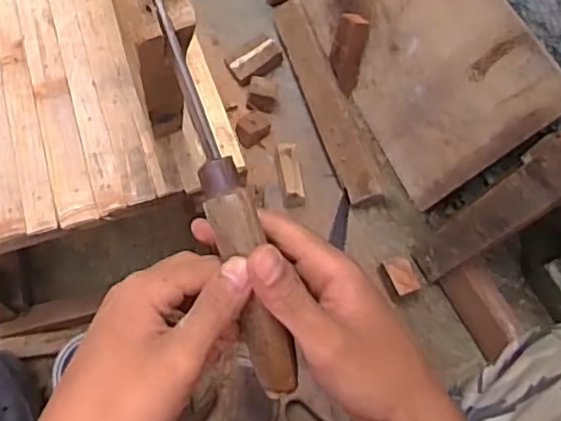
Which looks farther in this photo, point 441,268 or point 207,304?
point 441,268

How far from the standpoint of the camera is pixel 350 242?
1099mm

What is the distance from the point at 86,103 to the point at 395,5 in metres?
0.646

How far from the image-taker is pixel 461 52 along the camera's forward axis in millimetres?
1025

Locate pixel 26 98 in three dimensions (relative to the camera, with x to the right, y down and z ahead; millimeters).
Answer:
(-296, -128, 673)

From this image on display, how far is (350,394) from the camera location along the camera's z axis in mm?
325

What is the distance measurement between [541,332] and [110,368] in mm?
424

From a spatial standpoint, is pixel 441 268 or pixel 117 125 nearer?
pixel 117 125

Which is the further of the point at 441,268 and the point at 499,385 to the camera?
the point at 441,268

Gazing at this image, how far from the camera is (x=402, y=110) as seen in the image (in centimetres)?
114.2

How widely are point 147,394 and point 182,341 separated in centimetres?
2.9

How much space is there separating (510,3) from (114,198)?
67.2 centimetres

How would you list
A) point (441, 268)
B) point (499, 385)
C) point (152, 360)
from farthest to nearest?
point (441, 268) > point (499, 385) > point (152, 360)

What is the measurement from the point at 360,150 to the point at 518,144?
24.7cm

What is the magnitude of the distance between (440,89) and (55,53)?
25.89 inches

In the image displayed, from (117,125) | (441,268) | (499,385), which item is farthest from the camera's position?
(441,268)

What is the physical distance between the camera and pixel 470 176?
107.9 centimetres

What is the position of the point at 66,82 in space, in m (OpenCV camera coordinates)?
(-0.253, -0.150, 0.687)

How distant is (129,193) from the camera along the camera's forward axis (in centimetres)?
64.4

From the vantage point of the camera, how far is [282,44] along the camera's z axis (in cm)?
120.4

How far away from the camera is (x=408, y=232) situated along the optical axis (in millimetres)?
1123

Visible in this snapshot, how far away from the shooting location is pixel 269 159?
1.142m

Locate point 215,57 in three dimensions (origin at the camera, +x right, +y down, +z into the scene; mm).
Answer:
(-129, -304, 1185)
